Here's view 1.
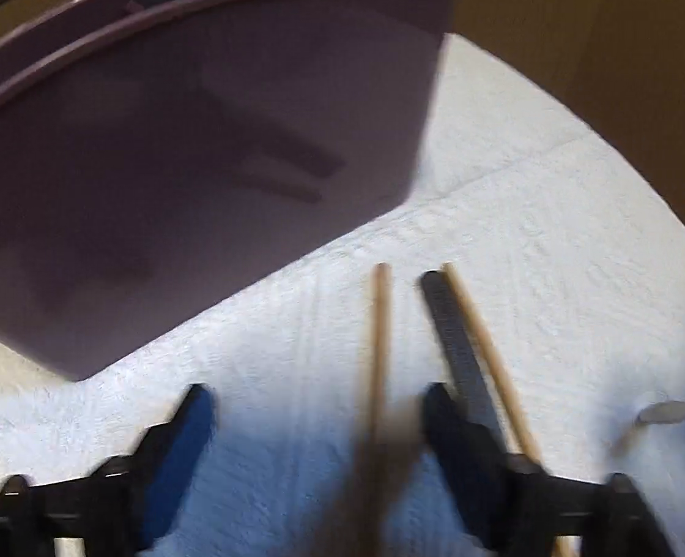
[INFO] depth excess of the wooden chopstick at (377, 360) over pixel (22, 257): 2.4 in
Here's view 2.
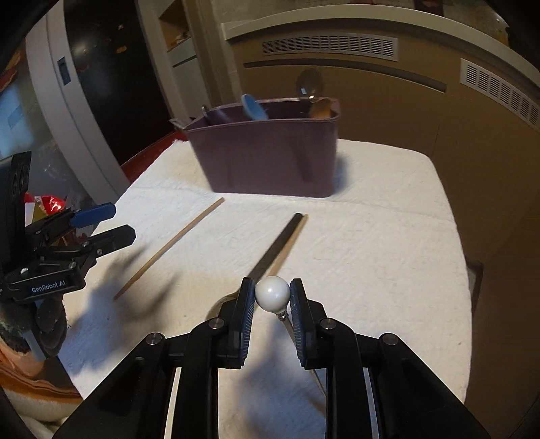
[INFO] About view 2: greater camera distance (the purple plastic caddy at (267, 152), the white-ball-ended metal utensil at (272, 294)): The purple plastic caddy
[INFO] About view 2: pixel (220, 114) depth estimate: 10.6 in
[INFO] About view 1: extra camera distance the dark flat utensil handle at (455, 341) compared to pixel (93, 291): 1.6 in
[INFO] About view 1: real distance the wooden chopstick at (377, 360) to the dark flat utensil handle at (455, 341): 1.2 in
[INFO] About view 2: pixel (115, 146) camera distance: 65.8 in
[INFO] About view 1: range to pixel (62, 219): 2.7 in
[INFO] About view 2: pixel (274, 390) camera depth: 5.1 in
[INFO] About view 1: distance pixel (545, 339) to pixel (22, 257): 6.9 in
